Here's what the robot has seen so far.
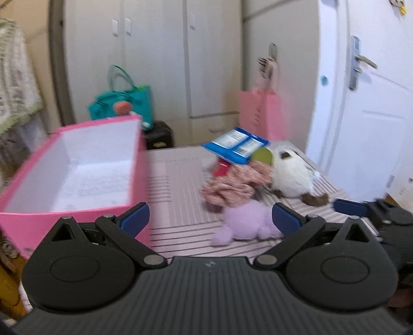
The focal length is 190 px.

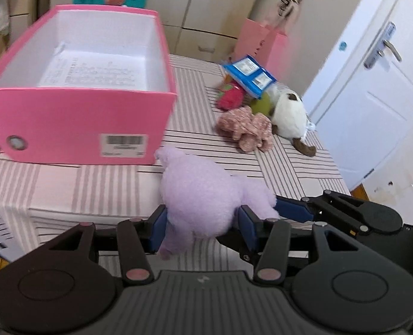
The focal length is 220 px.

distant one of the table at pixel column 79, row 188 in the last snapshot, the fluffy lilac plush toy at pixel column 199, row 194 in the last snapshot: the table
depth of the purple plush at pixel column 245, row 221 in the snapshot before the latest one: 9.2 inches
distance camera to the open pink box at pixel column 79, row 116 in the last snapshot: 7.1 inches
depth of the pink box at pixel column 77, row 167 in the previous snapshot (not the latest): 15.3 inches
